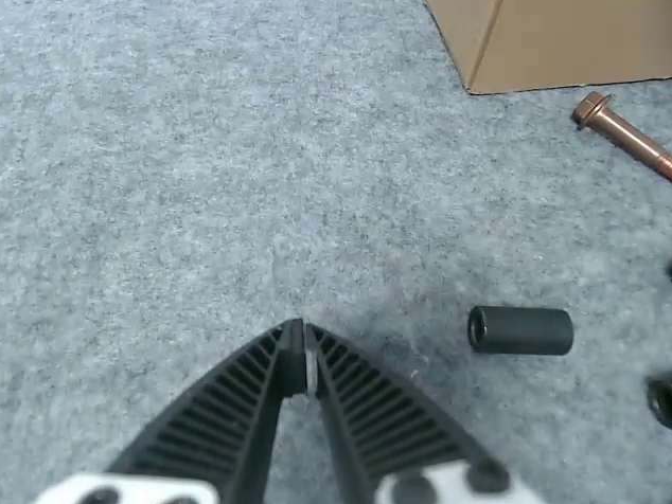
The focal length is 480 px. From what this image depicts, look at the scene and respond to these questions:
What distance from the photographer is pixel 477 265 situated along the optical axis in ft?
0.69

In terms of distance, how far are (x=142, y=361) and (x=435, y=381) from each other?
0.364ft

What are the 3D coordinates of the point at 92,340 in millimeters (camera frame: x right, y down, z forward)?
(-93, 34, 184)

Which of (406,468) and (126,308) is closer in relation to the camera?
(406,468)

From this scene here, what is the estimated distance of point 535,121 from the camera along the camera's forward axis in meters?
0.26

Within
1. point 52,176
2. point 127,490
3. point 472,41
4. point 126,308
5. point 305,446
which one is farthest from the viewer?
point 472,41

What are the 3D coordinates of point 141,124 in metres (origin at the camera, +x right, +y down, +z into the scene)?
(-0.097, -0.064, 0.240)

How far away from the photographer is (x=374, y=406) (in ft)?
0.31

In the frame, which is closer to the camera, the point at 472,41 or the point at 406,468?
the point at 406,468

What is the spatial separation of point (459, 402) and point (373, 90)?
0.17m

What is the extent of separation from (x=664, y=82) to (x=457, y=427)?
0.28 m

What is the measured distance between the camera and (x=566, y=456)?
0.564ft

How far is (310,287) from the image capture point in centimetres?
19.9

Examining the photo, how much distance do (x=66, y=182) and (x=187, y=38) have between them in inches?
4.43

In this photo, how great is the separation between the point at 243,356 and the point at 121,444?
8.7 centimetres

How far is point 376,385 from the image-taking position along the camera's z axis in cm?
10.1

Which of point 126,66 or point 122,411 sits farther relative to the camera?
point 126,66

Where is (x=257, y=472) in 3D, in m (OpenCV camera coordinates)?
(-0.015, 0.041, 0.088)

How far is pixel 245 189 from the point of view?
0.732ft

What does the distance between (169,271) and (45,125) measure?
10.8cm

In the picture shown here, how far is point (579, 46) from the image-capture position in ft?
0.79

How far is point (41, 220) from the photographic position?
0.683ft

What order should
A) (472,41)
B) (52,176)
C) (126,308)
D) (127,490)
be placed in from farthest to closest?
(472,41) → (52,176) → (126,308) → (127,490)
